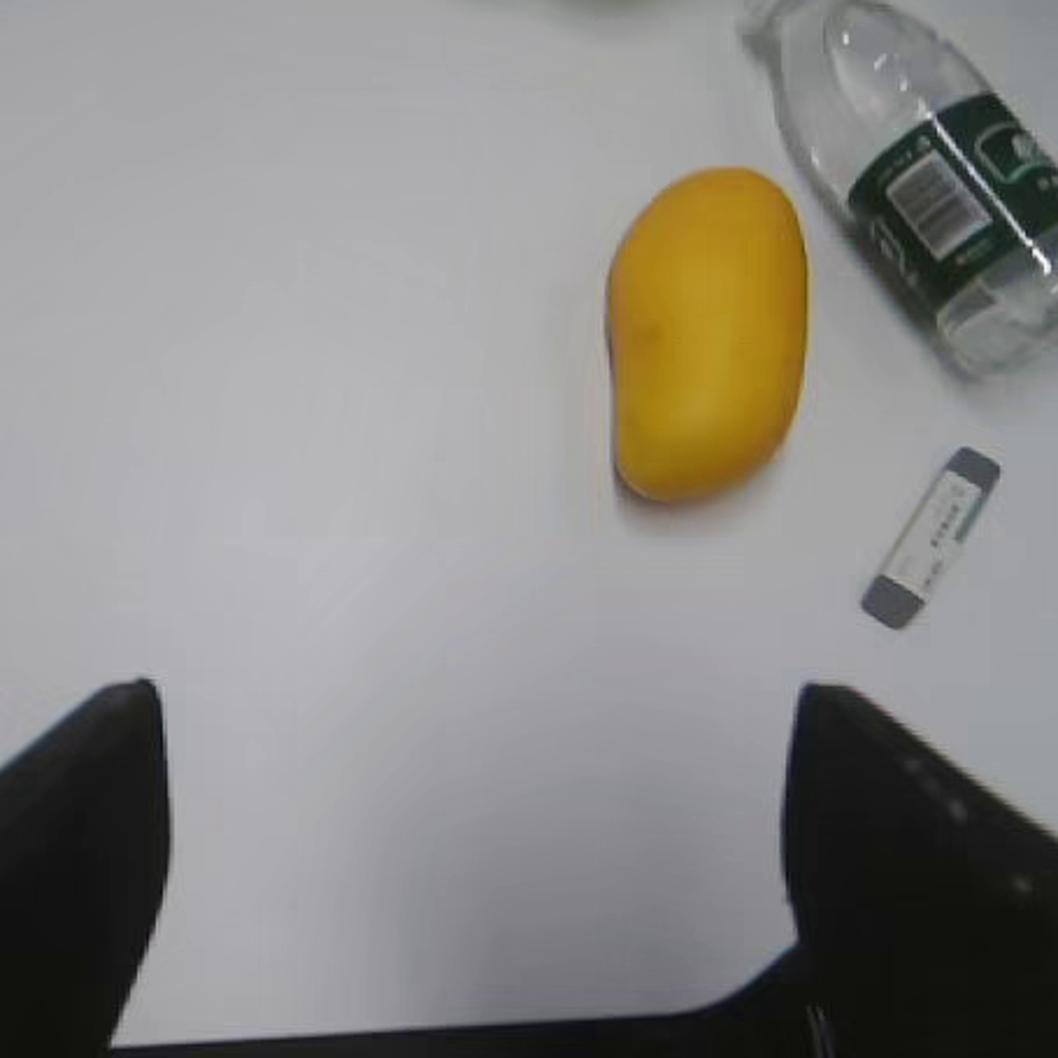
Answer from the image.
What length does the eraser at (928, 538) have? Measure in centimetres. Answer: 6.6 cm
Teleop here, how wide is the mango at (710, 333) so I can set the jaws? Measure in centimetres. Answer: 6.3 cm
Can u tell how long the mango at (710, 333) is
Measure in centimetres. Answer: 10.9 cm
